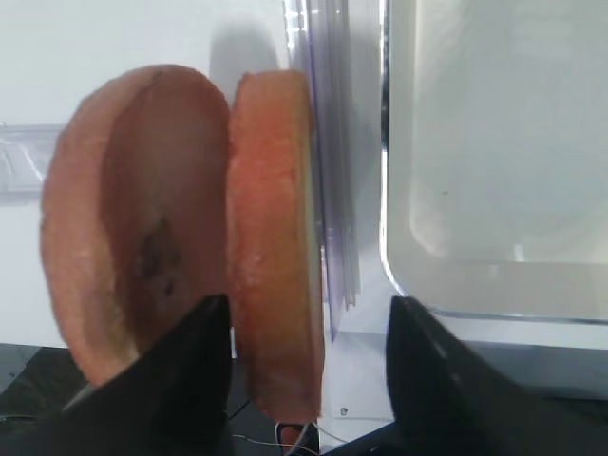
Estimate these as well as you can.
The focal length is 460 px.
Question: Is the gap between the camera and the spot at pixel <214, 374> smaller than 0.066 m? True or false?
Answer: False.

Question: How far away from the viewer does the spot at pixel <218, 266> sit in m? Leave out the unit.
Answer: 0.149

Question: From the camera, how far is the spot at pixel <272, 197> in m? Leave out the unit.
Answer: 0.094

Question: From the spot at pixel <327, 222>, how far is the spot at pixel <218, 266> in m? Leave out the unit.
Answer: 0.060

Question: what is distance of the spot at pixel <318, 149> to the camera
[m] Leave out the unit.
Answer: 0.180

